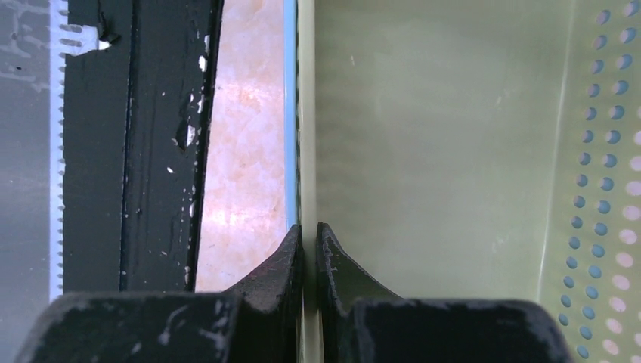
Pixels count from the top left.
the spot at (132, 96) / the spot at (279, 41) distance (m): 0.131
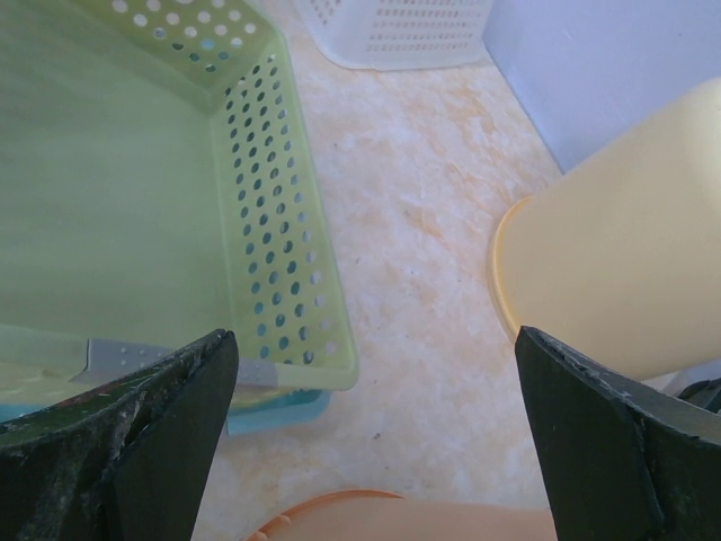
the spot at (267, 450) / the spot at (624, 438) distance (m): 0.318
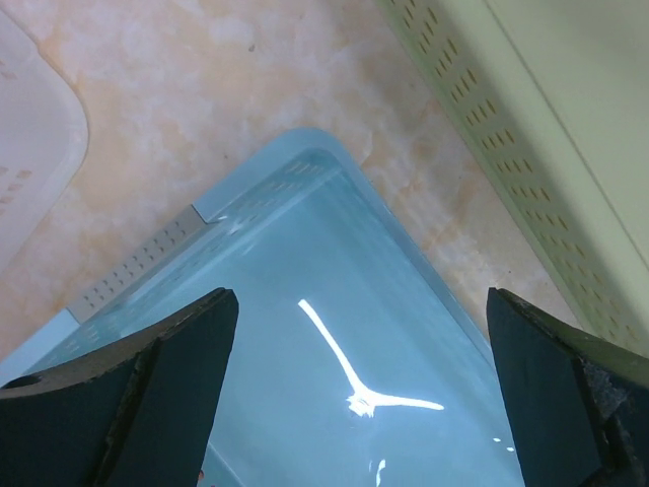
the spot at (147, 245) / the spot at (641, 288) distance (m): 0.204
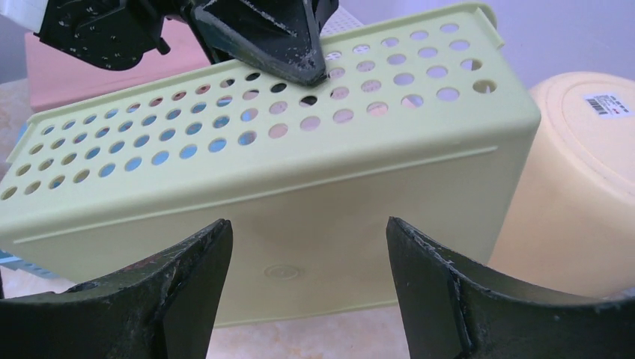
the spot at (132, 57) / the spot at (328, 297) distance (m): 0.248
